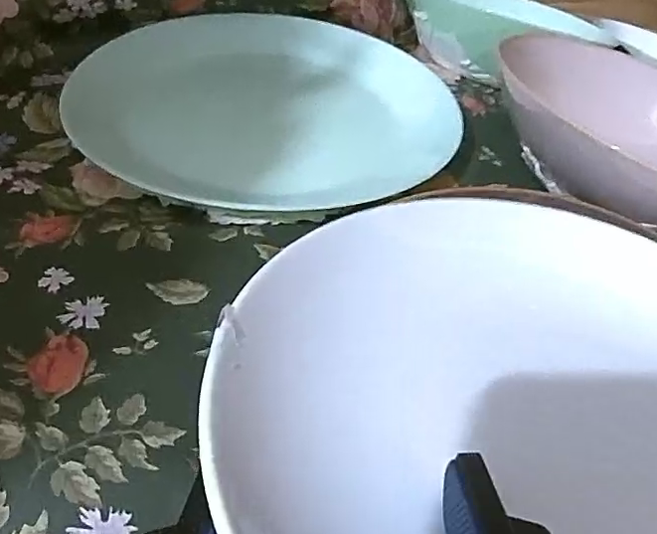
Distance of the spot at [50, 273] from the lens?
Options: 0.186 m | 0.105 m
0.186 m
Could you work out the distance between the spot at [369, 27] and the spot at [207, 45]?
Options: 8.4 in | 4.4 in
4.4 in
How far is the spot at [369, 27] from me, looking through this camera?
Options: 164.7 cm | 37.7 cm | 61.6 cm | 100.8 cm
37.7 cm
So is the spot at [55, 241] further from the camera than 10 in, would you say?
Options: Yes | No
No
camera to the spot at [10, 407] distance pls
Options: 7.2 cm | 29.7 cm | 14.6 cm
14.6 cm
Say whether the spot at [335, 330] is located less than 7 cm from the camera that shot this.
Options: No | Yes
No
